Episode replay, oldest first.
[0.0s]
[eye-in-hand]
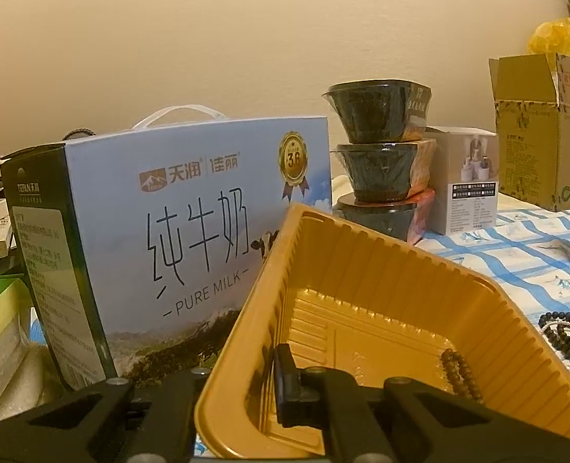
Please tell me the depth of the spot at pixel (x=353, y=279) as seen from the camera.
Roughly 12.8 in
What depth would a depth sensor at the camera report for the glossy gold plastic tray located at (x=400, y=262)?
Roughly 12.7 in
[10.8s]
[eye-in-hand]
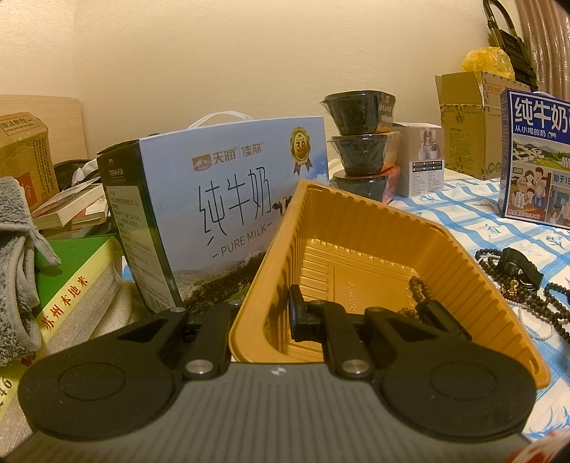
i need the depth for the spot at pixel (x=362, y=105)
Roughly 17.9 in
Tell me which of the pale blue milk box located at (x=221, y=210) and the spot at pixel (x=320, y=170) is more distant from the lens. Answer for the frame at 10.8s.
The spot at pixel (x=320, y=170)
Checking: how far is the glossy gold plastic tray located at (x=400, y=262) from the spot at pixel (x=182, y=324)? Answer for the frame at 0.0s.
Roughly 7.5 in
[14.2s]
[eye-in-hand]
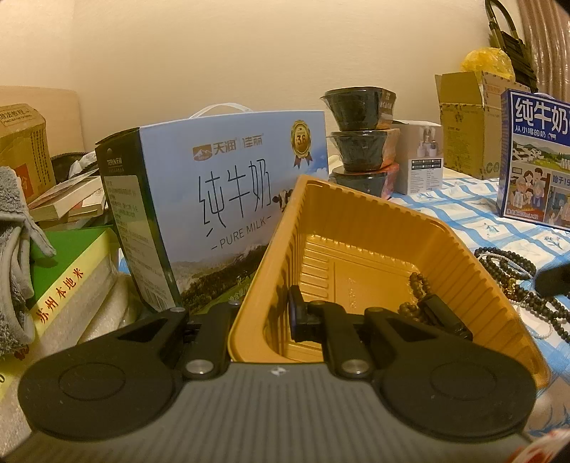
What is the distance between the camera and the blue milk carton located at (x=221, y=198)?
Roughly 8.7 in
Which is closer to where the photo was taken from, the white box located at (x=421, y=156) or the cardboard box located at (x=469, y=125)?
The white box
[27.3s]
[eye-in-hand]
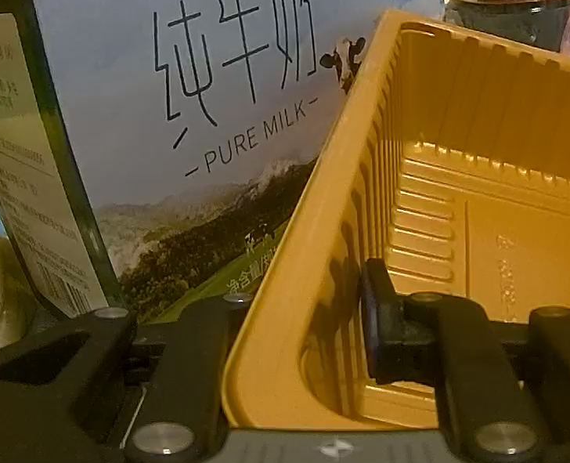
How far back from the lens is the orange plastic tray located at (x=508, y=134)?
Roughly 11.8 in
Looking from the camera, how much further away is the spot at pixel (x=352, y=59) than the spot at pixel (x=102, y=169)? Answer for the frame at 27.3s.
Roughly 3.6 in
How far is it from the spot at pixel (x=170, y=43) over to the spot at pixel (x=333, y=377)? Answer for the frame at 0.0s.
Roughly 44.6 in
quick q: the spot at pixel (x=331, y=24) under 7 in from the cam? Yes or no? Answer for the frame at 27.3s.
No
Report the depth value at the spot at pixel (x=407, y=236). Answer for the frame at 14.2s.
Roughly 12.2 in
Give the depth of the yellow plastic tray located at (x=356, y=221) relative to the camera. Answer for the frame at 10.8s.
Roughly 12.4 in
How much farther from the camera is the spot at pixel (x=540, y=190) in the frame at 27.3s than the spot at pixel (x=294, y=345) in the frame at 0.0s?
1.5 in
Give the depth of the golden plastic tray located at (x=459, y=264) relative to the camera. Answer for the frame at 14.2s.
Roughly 9.3 in
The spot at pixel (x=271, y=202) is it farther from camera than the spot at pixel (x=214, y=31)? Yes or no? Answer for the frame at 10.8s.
No
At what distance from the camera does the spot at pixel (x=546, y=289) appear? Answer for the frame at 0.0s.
Roughly 15.8 in
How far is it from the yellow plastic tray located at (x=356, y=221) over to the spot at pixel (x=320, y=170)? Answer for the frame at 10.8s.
Roughly 3.5 in
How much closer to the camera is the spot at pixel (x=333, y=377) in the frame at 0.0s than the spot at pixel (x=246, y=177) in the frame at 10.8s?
5.5 in
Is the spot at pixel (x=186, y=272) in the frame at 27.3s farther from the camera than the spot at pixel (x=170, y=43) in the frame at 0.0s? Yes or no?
No
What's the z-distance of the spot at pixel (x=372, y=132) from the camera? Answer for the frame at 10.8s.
Roughly 19.1 in
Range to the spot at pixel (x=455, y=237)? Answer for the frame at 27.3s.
Roughly 9.9 in
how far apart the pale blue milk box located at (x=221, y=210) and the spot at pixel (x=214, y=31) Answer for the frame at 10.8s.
Roughly 42.4 in
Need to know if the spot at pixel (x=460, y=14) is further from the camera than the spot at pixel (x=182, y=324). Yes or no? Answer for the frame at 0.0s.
Yes
